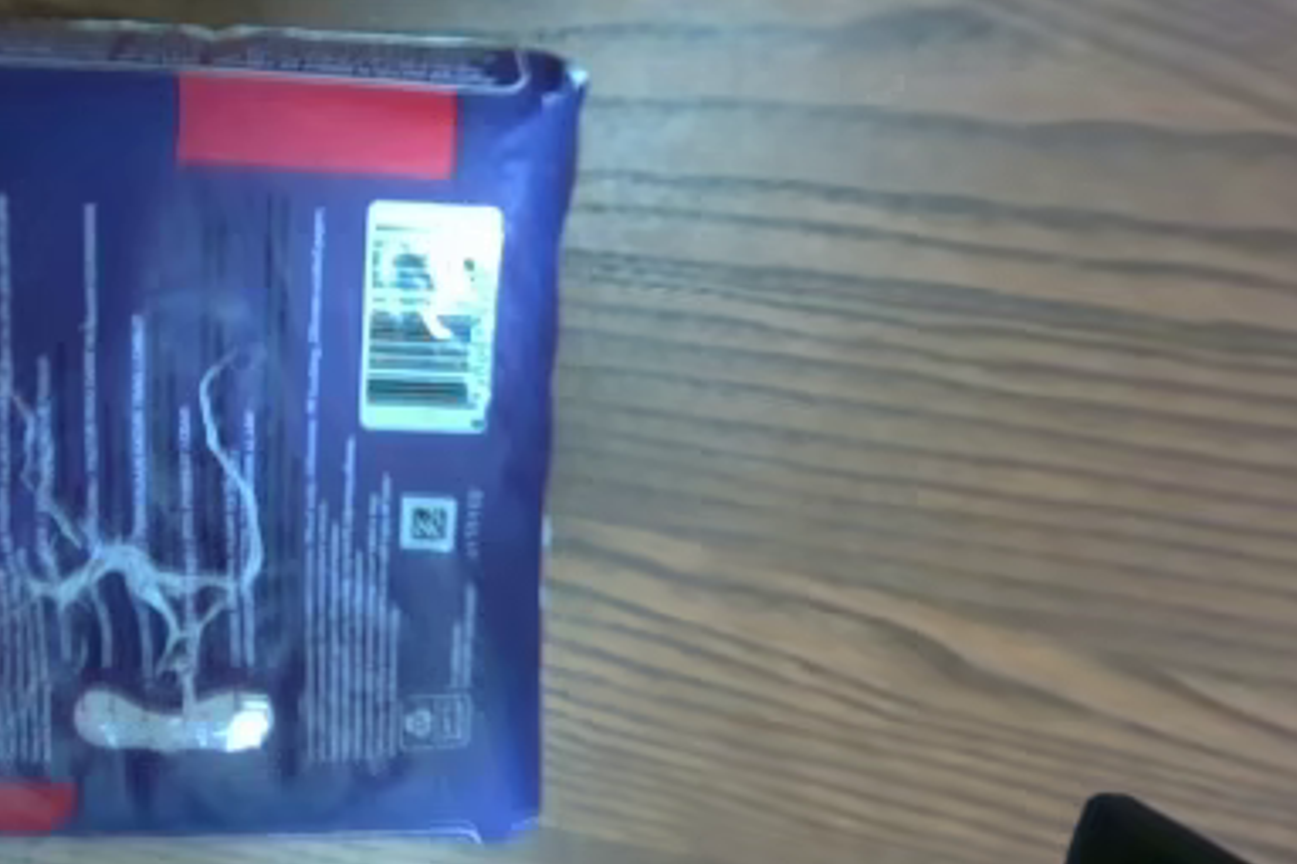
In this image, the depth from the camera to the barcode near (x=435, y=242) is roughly 15.5 cm.
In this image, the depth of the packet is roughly 14.9 cm.
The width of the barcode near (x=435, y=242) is 1.8 cm.
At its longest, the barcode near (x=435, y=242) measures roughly 3.2 cm.
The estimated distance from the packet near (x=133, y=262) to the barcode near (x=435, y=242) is 4.1 cm.
